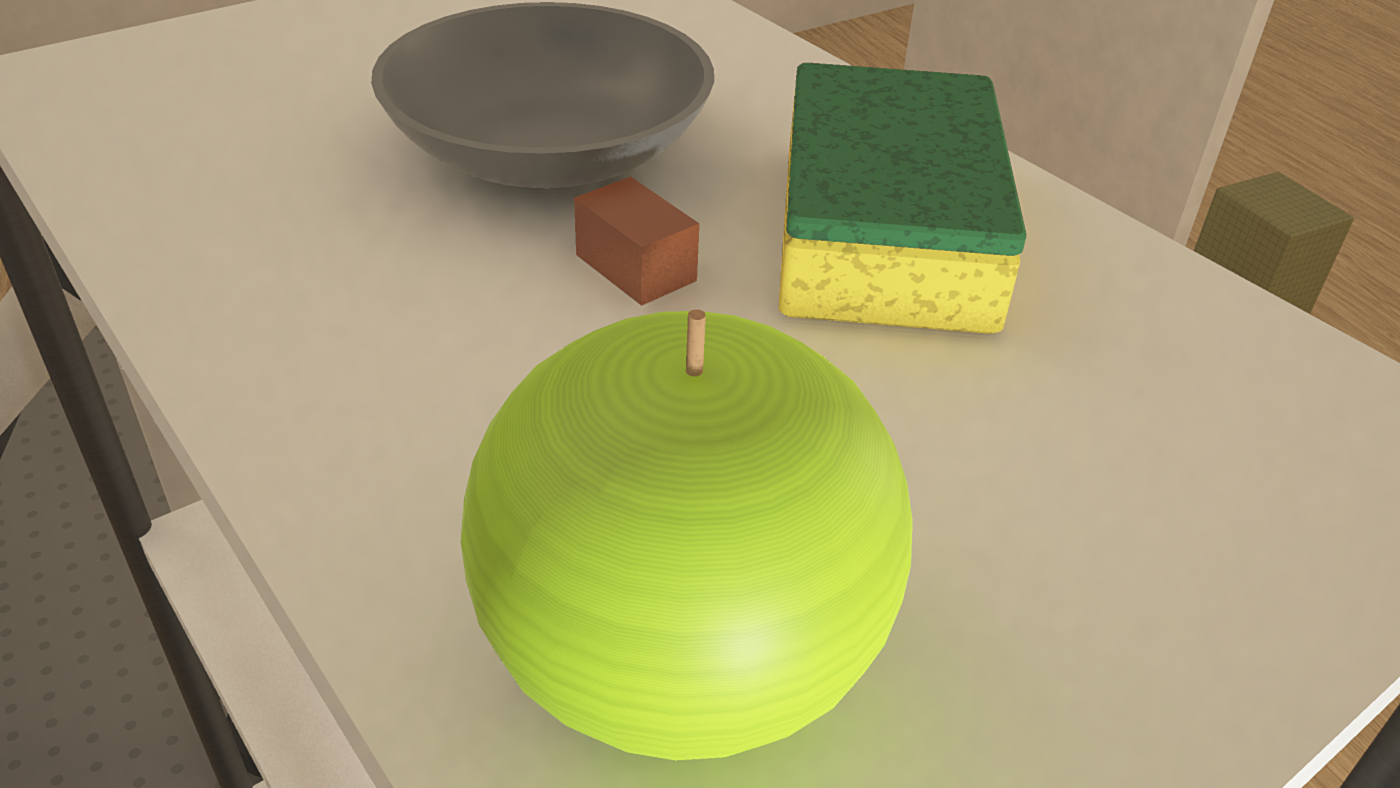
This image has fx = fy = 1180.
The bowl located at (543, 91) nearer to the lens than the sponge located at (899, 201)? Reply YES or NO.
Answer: NO
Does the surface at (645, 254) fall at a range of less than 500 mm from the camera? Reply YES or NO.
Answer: YES
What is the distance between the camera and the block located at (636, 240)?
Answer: 286 mm
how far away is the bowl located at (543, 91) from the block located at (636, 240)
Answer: 108 mm
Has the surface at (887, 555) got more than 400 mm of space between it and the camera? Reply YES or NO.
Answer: NO
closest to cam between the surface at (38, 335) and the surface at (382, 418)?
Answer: The surface at (382, 418)
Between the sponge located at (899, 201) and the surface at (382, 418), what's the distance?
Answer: 130 mm
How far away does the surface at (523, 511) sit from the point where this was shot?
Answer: 165 mm
